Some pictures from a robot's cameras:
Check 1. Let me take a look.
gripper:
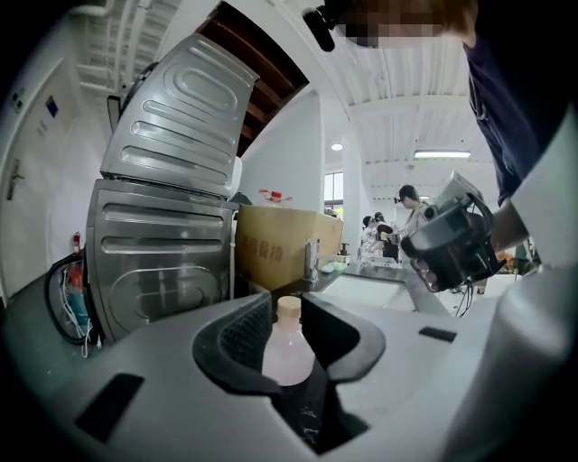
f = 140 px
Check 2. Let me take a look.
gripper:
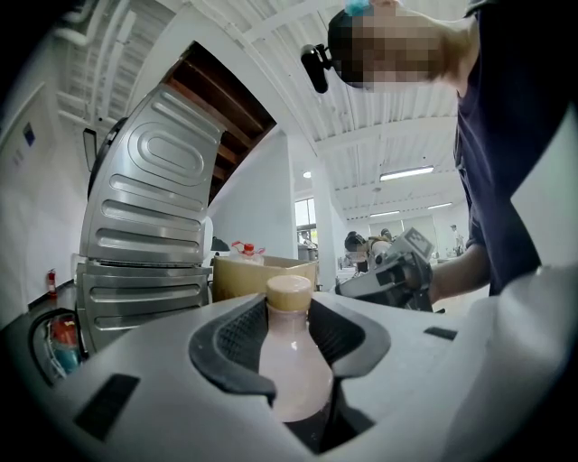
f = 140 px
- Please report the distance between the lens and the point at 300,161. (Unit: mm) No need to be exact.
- ~2056mm
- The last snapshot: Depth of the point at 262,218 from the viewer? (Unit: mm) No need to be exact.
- ~1457mm
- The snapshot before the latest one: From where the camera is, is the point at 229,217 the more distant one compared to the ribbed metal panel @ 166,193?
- yes
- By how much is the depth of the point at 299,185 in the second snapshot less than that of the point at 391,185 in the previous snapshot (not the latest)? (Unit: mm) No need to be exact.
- 1073mm
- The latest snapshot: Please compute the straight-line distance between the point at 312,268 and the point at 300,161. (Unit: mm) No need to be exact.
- ~1786mm
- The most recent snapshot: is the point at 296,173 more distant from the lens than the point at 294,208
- yes
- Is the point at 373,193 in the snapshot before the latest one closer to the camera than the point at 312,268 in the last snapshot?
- no
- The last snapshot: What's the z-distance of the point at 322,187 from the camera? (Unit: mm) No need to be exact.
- ~2129mm
